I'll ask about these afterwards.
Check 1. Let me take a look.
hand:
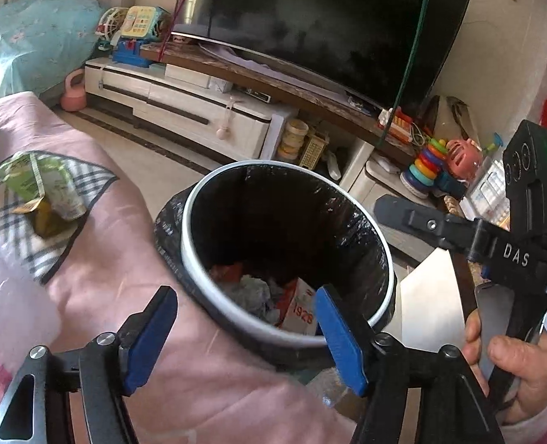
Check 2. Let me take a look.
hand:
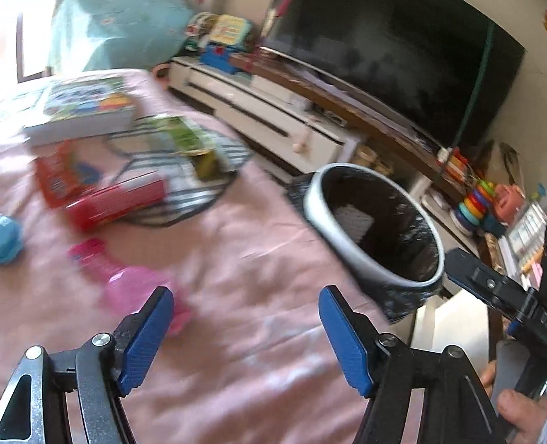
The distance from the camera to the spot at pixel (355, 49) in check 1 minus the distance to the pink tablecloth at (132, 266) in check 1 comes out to 658 millimetres.
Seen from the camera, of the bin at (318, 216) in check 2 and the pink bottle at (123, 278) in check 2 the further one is the bin.
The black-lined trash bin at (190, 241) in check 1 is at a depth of 173 millimetres.
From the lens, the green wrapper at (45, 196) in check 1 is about 136 millimetres away.
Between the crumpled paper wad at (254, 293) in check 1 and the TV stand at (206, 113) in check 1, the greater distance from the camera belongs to the TV stand.
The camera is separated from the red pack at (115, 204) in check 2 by 177 millimetres.
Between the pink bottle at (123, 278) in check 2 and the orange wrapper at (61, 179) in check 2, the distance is 118 millimetres.
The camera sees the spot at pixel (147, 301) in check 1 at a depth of 149 millimetres.
